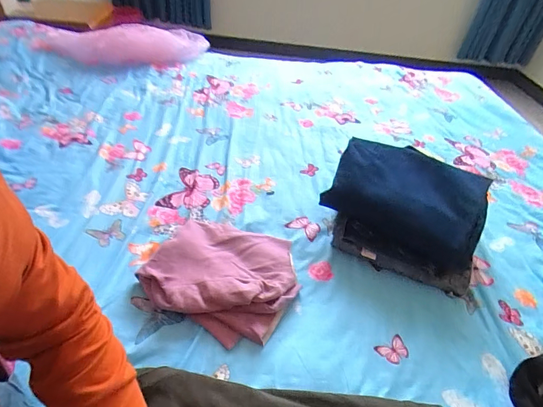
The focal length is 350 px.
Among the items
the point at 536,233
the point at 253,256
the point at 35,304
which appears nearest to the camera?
the point at 35,304

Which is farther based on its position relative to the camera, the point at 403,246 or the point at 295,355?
the point at 403,246

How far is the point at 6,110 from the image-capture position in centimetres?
81.0

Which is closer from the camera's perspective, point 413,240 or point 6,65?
point 413,240

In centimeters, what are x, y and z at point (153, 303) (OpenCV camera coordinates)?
(-19.9, 16.9, 56.7)

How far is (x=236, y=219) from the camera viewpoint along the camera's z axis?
0.762 meters

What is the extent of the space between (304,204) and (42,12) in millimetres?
2156

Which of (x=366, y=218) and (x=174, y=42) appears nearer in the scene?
(x=366, y=218)

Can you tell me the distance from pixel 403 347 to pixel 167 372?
37.6cm

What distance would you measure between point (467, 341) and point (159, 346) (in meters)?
0.512

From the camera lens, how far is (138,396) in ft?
1.071

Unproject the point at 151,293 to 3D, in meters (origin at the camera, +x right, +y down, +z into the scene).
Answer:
(-0.200, 0.150, 0.562)

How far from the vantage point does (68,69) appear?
135.7cm

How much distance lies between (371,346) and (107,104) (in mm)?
1099

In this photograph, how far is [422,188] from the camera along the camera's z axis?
2.279ft

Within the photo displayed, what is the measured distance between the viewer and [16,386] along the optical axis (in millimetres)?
403

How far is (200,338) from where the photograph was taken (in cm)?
53.1

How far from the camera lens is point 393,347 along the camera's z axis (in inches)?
22.05

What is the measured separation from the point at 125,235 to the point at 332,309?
0.437 m

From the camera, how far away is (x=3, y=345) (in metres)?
0.278

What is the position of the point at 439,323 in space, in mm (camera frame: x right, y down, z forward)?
(296, 214, 614)

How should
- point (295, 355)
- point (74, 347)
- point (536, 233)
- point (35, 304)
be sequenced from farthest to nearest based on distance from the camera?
point (536, 233), point (295, 355), point (74, 347), point (35, 304)

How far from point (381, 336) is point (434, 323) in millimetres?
112
